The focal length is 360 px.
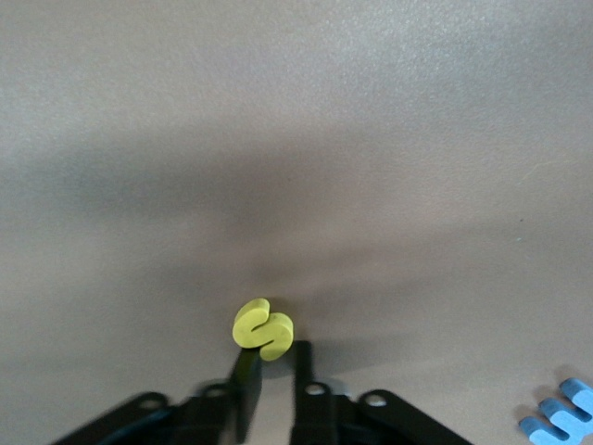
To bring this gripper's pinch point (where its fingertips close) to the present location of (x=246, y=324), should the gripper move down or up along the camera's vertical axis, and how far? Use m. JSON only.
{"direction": "up", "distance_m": 0.023}

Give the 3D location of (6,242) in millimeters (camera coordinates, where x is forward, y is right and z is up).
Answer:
(137, -112, -6)

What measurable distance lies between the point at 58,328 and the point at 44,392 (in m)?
0.036

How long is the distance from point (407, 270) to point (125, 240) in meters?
0.111

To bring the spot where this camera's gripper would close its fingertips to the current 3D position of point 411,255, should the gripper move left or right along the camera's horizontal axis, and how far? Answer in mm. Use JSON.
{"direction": "right", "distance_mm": 55}

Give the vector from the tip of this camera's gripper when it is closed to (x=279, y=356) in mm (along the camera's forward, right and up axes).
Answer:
(-14, 2, 8)

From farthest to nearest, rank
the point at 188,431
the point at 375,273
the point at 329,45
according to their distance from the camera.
the point at 375,273 → the point at 329,45 → the point at 188,431

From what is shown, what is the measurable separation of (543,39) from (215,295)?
0.149 metres

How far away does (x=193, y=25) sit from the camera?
0.115 meters

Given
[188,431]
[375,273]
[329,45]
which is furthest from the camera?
[375,273]

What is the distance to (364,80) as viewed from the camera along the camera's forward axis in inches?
4.78

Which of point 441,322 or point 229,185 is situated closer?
point 229,185

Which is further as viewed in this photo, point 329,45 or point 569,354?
point 569,354

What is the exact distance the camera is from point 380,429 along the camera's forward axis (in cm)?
10.1

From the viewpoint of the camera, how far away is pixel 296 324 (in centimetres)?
15.1

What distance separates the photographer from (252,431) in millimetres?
170

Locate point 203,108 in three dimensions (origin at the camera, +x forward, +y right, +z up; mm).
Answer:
(123, -33, 40)

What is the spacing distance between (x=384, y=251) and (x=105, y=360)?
128 millimetres

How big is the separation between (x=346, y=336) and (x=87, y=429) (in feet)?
0.316

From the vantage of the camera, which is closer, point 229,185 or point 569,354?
point 229,185

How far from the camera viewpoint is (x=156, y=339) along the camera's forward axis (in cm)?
15.2

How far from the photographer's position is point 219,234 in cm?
13.8

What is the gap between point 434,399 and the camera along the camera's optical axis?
0.166m

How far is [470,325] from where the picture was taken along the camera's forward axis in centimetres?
15.3

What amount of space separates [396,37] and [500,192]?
0.225ft

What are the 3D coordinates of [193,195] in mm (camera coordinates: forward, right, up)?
(133, -39, 12)

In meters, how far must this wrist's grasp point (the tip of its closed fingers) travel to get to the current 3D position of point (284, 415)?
0.026
